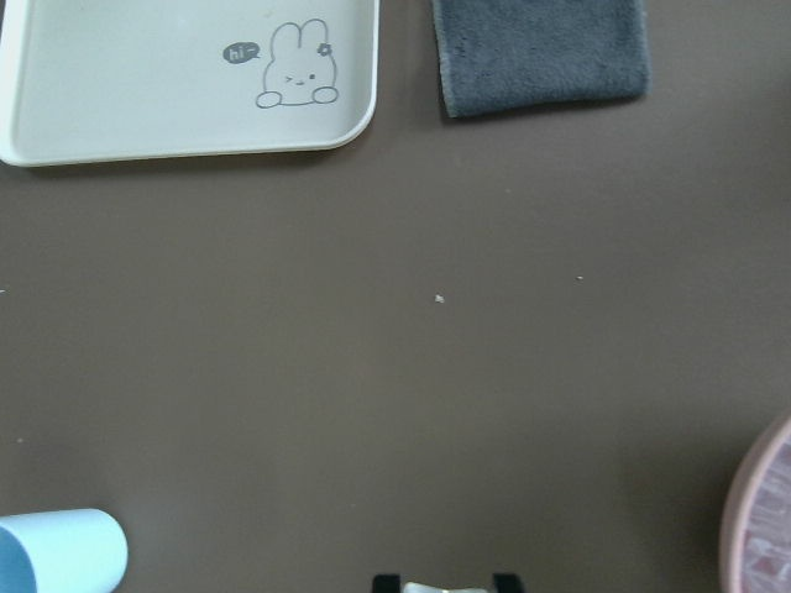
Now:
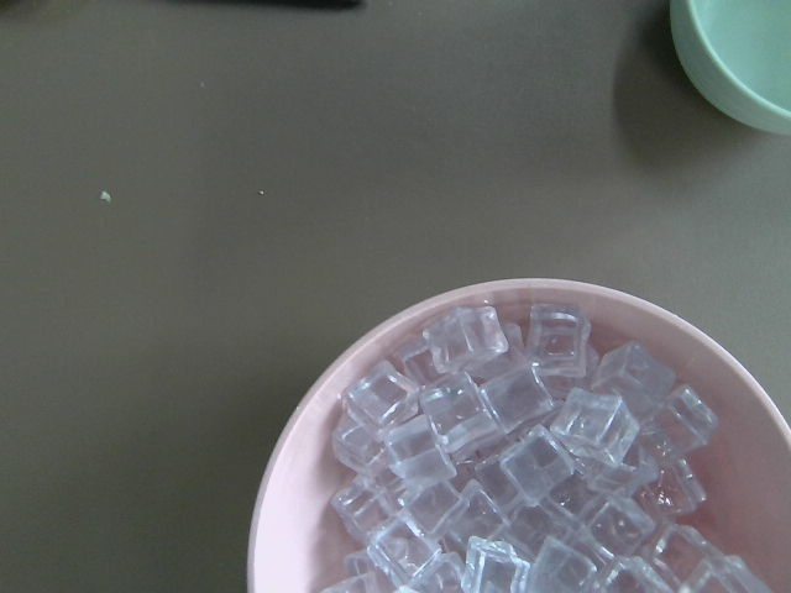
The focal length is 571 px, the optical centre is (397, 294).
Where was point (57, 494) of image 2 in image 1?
[433, 572]
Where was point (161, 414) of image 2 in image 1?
[518, 491]
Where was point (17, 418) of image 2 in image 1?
[389, 503]
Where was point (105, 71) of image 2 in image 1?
[422, 192]
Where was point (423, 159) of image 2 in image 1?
[733, 226]
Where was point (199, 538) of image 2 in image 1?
out of view
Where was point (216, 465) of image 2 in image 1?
[579, 536]
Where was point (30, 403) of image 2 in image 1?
[398, 489]
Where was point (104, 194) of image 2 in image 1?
[438, 297]
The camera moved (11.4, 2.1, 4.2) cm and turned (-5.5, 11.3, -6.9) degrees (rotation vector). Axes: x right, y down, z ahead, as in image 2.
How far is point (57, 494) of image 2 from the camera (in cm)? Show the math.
Match in image 1: (433, 572)
Lens distortion: small
Without the rotation = (433, 572) rotated by (5.5, -11.3, 6.9) degrees = (291, 506)
Shift in x = 291 - 57 = 234 px
Pixels from centre = 291 - 397 = -106 px
Depth = (focal length · move right - pixels from centre · move ahead) / shift = (571 · 11.4 - (-106) · 4.2) / 234 = (6509.4 - (-445.2)) / 234 = 6954.6 / 234 = 29.7 cm
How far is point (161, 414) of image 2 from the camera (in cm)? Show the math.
Match in image 1: (518, 491)
Lens distortion: small
Without the rotation = (518, 491) rotated by (5.5, -11.3, 6.9) degrees = (382, 434)
Shift in x = 382 - 161 = 221 px
Pixels from centre = 382 - 397 = -15 px
Depth = (focal length · move right - pixels from centre · move ahead) / shift = (571 · 11.4 - (-15) · 4.2) / 221 = (6509.4 - (-63)) / 221 = 6572.4 / 221 = 29.7 cm
